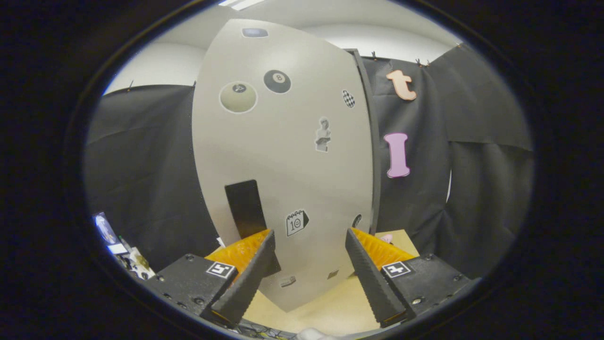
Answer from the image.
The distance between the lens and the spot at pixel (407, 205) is 95 cm.
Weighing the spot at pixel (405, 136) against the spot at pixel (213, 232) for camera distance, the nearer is the spot at pixel (405, 136).
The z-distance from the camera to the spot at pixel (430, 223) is 92 cm.
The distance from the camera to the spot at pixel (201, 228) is 95 cm.
